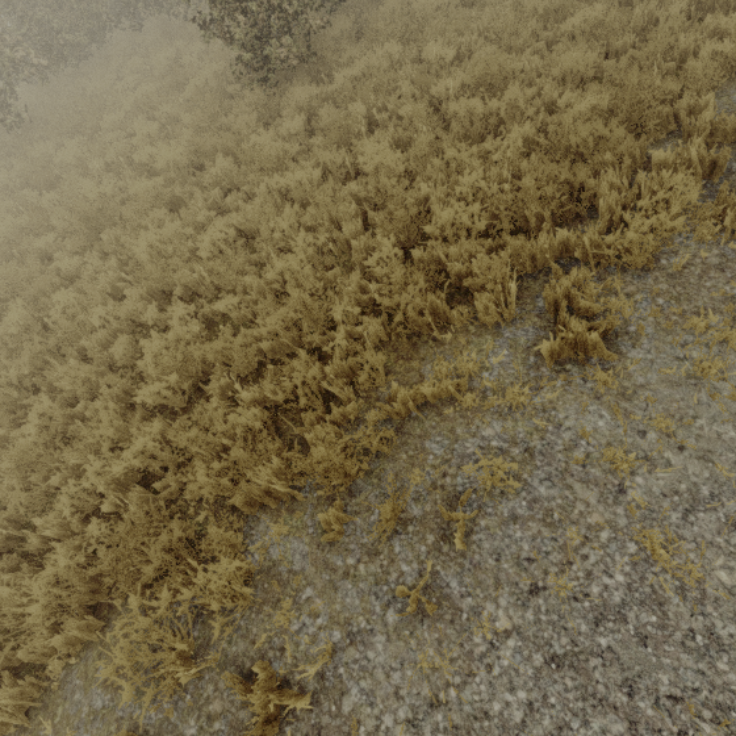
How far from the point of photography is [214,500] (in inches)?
171

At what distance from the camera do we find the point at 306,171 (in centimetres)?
621

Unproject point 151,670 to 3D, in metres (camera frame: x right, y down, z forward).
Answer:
(-1.65, 2.30, 3.28)

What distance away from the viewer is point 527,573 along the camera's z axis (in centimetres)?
313

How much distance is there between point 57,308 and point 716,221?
27.3 ft

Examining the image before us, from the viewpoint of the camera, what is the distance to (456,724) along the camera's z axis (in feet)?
9.27

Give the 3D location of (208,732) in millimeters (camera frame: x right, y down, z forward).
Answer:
(-1178, 2672, 3190)

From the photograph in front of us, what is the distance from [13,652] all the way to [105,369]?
3149mm

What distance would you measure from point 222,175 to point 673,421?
7.28 meters

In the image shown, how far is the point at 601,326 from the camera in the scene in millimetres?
3717

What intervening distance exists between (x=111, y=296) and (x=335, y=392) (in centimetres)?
455

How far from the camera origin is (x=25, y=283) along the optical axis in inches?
285

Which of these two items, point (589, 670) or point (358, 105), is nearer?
point (589, 670)

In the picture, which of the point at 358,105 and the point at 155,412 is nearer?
the point at 155,412

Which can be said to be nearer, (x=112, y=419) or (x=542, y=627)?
(x=542, y=627)

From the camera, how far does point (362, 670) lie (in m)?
3.12

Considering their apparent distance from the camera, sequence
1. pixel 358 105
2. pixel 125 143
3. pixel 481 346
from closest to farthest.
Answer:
pixel 481 346
pixel 358 105
pixel 125 143

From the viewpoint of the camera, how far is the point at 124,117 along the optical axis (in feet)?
33.9

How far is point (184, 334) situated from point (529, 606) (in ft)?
15.4

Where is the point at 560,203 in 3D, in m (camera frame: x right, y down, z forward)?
(2.20, -1.90, 4.78)

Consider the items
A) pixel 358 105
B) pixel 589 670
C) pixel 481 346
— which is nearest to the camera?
pixel 589 670

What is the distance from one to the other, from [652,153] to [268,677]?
261 inches

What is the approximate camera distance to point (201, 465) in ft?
13.4
